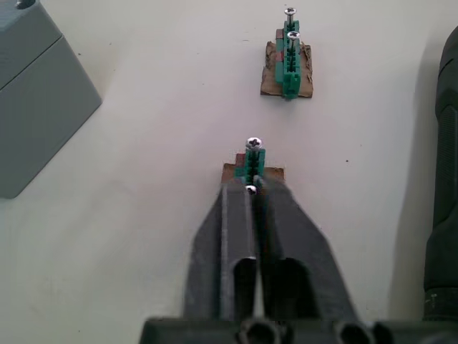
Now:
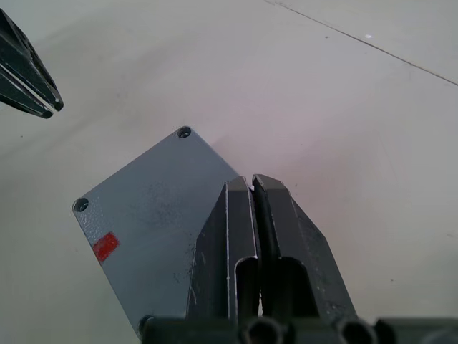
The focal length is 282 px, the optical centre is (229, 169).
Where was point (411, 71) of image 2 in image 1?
out of view
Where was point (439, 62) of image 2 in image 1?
out of view
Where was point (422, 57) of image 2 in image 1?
out of view
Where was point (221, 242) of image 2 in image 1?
on the gripper
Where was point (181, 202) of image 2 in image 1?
out of view
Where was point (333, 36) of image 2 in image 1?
out of view
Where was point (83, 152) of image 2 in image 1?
out of view
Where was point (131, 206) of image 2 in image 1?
out of view
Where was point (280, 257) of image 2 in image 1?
on the gripper
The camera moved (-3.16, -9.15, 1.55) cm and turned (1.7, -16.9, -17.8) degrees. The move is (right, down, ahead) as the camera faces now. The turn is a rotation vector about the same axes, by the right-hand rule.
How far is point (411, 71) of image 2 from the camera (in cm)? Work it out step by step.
In image 1: out of view, so can't triangulate
Depth ≈ 20.5 cm
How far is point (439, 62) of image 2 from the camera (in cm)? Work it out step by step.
In image 1: out of view, so can't triangulate
Depth ≈ 20.6 cm
